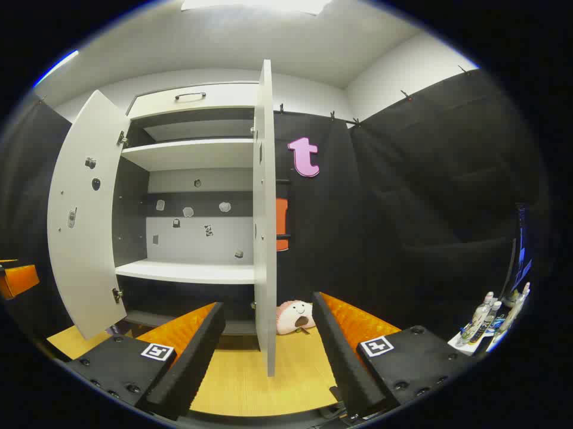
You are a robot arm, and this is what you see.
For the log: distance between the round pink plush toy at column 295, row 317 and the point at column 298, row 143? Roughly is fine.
Approximately 1.10 m.
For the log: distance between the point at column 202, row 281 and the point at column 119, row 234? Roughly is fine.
Approximately 0.38 m.
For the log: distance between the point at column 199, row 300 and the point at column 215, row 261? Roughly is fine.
Approximately 0.22 m.
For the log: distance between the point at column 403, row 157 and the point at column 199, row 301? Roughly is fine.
Approximately 1.40 m.
